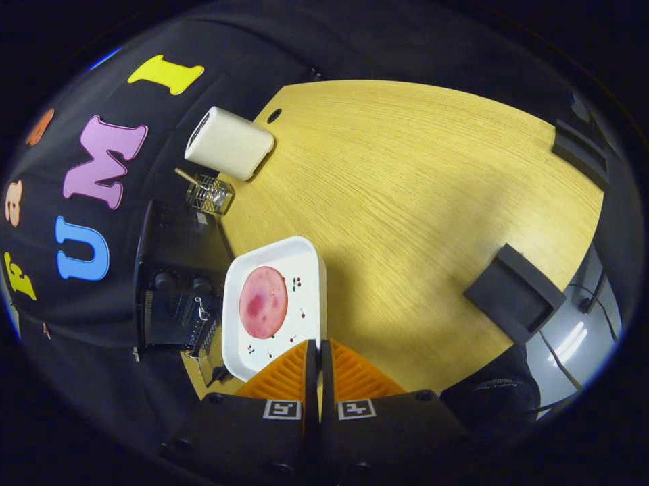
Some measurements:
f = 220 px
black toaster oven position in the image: column 172, row 283
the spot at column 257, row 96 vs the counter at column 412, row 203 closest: The counter at column 412, row 203
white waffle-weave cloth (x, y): Not in frame
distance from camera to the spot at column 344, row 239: 262 mm
